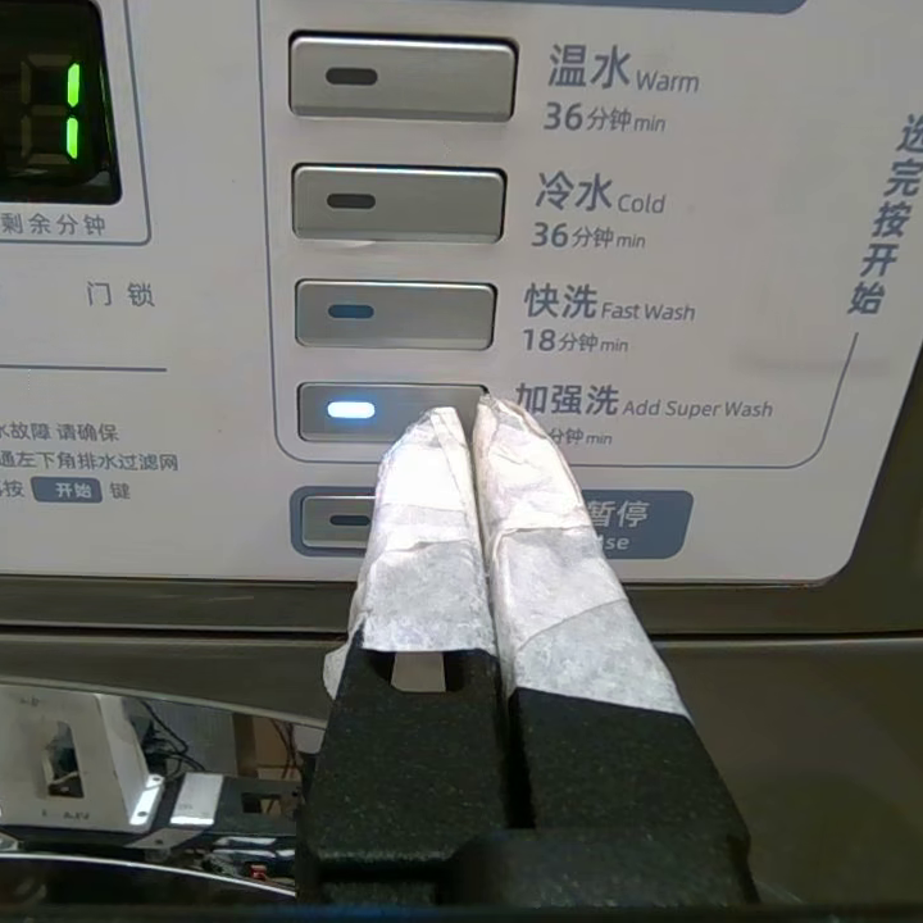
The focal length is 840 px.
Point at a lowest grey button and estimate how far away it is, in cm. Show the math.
Position in the image: (360, 203)
Endpoints: (293, 201), (502, 206)
Size in pixels = sqrt((502 - 293)^2 + (206 - 201)^2) = 209 px
True size ≈ 3.0 cm
Distance from the camera = focal length * true size / size in pixels = 840 * 3.0 / 209 = 12.1 cm
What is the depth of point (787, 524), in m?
0.149
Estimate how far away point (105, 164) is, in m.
0.116
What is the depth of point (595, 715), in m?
0.076
